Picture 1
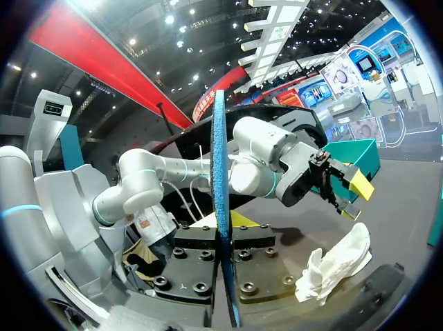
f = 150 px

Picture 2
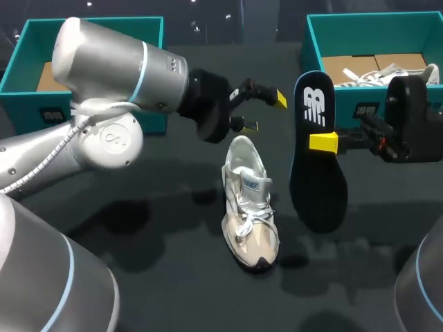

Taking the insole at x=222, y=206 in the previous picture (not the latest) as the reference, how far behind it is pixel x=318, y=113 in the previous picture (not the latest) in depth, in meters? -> 5.22 meters
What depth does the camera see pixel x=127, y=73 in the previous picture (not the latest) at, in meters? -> 3.82 meters
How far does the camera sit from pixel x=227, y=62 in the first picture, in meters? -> 5.76 meters
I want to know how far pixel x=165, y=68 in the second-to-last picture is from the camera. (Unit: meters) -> 4.68 meters
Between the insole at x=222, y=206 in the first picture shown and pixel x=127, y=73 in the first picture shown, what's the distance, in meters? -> 6.05 meters
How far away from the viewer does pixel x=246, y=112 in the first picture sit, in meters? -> 2.66 meters
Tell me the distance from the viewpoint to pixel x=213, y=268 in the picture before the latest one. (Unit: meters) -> 0.06 meters
